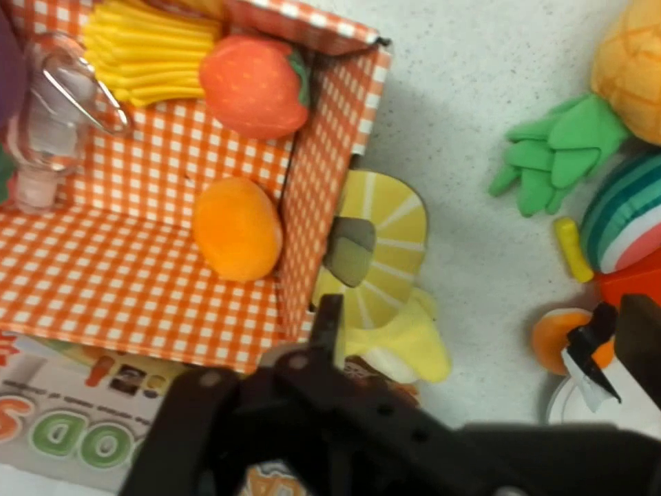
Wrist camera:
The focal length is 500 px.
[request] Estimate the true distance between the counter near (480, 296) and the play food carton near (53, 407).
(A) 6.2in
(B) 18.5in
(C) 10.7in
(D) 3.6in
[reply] C
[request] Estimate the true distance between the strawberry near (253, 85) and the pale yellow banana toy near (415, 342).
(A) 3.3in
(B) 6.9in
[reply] B
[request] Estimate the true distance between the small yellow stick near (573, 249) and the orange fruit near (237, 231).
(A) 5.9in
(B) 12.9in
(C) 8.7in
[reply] C
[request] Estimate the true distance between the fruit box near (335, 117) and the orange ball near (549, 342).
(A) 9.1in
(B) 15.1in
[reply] A
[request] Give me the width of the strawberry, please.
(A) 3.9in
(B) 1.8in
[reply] B
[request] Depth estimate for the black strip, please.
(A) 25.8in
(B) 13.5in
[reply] B
